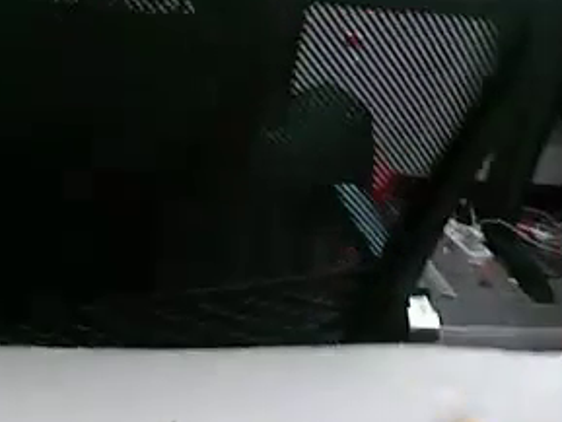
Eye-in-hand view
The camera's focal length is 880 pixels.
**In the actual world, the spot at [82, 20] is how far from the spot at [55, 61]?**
3.6 cm

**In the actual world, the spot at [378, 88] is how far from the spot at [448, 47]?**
5.2 cm

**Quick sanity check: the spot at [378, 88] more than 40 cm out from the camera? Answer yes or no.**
yes

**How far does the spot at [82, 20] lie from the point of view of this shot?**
52.9 cm

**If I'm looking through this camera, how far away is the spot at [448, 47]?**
58.5 cm

